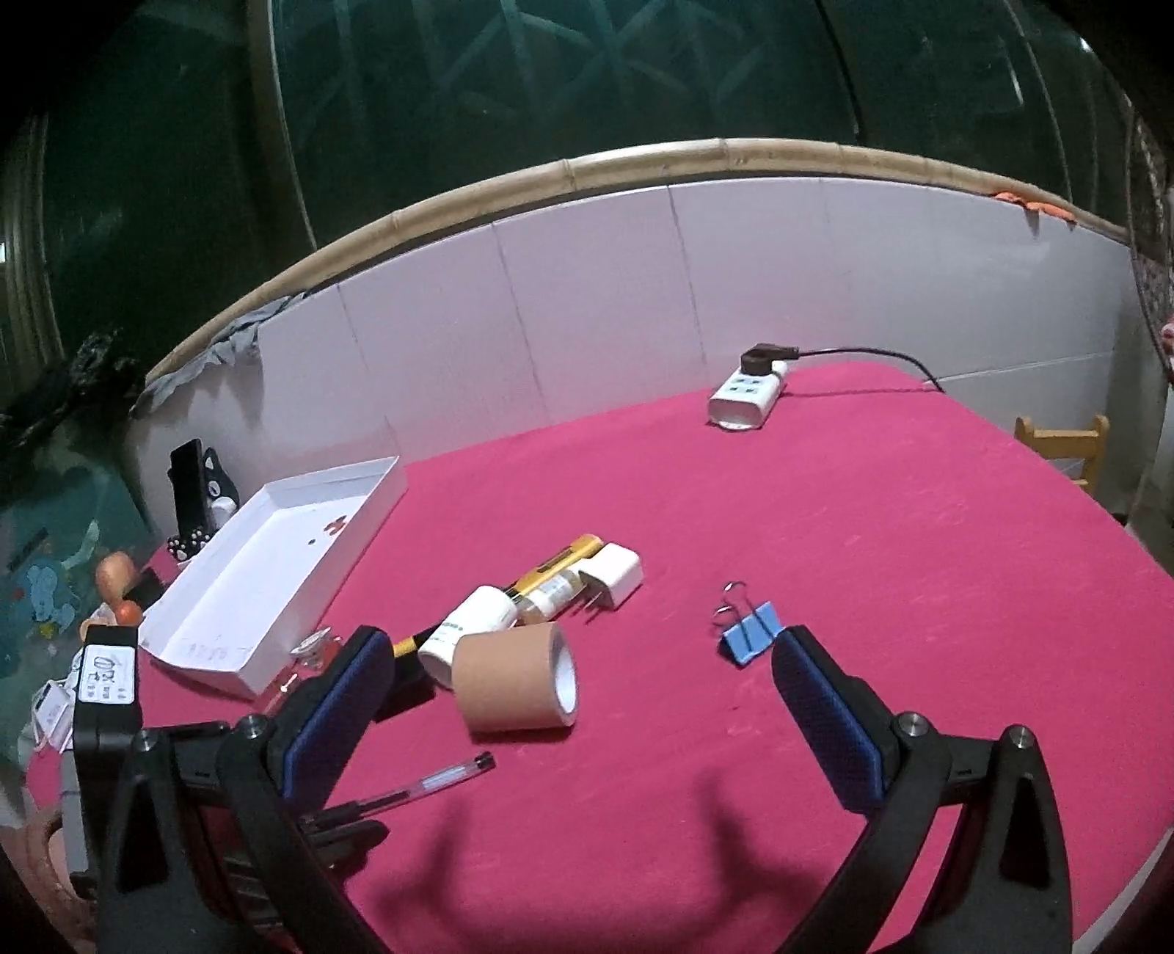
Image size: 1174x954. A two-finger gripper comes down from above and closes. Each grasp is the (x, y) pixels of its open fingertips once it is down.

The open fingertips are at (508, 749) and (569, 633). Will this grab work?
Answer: Yes

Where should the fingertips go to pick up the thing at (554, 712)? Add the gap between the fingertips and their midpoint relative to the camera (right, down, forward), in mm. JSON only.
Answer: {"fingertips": [[454, 739], [589, 639]], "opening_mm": 88, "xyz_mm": [-29, 98, 212]}

